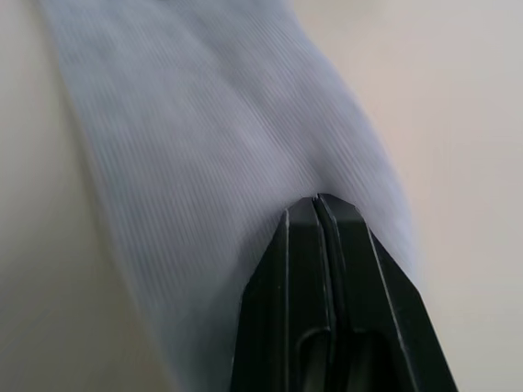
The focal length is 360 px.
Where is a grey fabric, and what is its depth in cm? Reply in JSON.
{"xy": [217, 118], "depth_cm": 9.4}
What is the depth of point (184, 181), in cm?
8.4
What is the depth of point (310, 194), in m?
0.092
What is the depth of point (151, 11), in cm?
10.6
